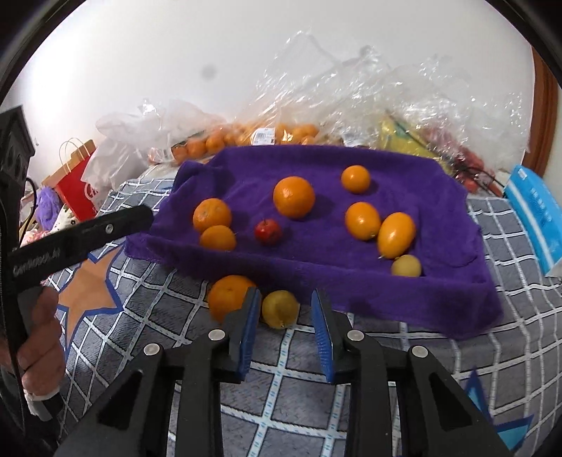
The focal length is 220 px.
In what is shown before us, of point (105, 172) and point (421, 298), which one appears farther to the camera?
point (105, 172)

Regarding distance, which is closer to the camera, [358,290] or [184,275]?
[358,290]

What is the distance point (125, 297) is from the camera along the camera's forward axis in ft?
0.584

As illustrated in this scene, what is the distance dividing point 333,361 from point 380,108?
365mm

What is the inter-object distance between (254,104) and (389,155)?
0.265 meters

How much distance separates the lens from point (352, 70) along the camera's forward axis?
0.936 feet

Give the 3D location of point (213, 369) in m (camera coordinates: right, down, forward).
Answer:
(-0.023, 0.041, 0.057)

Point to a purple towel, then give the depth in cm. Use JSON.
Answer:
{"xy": [317, 252], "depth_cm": 19.4}

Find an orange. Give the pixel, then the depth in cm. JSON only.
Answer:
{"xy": [230, 296], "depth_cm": 14.5}

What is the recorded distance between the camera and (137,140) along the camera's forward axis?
28.6 centimetres

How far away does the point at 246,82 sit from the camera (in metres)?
0.367

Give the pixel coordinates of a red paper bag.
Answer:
(74, 182)

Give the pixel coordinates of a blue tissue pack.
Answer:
(536, 217)

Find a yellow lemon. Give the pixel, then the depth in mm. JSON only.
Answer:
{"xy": [280, 308], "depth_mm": 143}

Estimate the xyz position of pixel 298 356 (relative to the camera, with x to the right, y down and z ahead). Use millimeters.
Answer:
(9, 81, 134)

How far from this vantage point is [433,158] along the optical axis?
0.255 m

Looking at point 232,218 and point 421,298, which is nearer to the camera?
point 421,298

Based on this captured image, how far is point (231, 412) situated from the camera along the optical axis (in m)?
0.106

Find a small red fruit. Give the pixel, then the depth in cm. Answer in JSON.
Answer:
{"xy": [267, 232], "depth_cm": 19.8}

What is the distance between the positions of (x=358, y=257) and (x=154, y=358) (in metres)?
0.169

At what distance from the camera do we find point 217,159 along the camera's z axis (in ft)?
1.003

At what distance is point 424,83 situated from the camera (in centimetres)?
19.5

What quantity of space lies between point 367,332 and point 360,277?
0.149 feet
